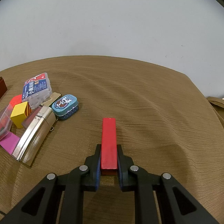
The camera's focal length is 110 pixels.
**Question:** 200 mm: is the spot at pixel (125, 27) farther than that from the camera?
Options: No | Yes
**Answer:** Yes

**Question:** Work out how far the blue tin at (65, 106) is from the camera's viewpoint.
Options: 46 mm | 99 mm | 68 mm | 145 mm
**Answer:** 145 mm

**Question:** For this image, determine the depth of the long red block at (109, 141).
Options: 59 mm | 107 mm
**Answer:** 107 mm

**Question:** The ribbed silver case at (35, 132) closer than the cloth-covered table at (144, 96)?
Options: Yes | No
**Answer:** Yes

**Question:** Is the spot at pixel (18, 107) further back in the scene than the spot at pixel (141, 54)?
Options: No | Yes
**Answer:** No

